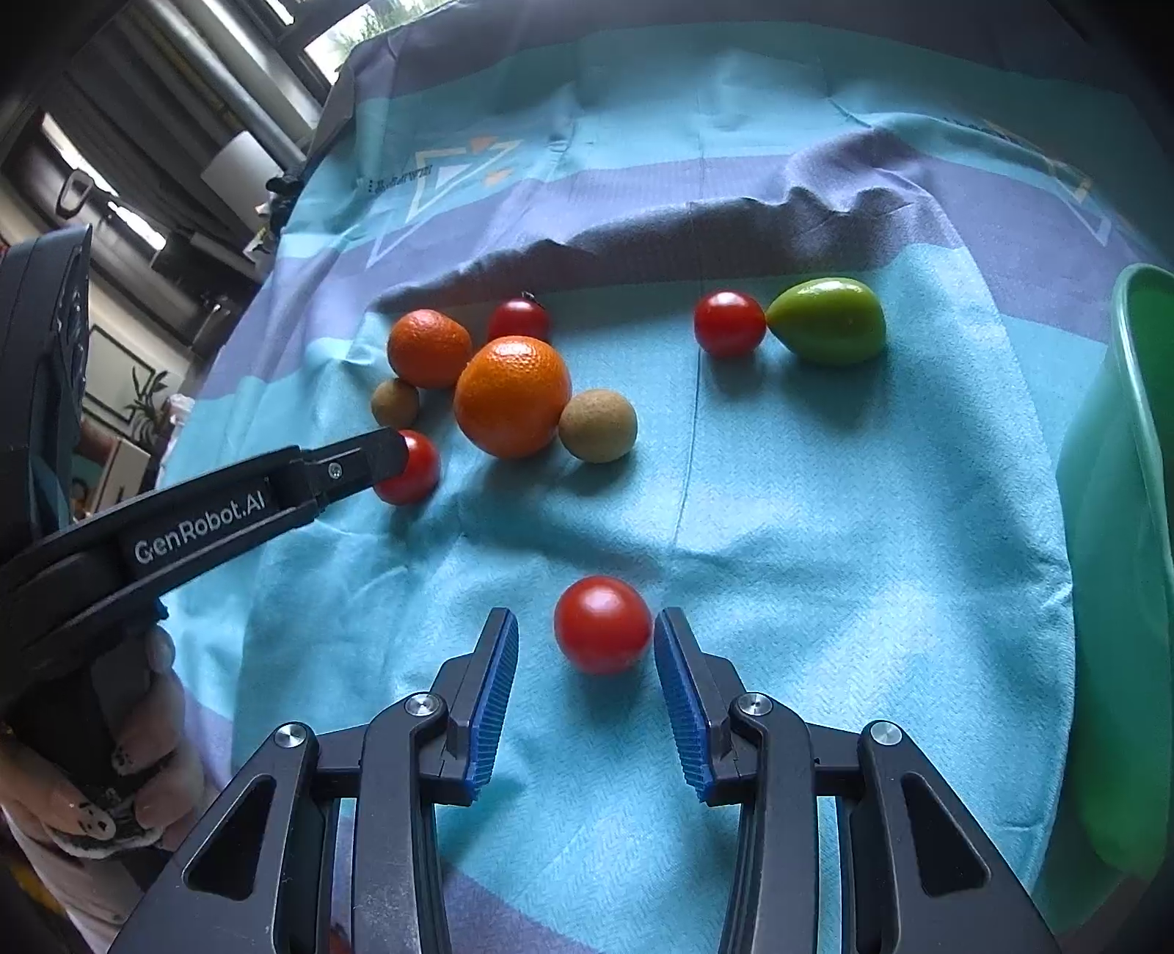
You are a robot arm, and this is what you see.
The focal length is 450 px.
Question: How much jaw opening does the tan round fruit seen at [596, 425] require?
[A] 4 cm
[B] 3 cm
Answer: B

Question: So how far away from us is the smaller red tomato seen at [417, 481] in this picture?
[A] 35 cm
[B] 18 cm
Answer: B

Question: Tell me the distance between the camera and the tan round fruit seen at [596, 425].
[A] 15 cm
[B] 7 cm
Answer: A

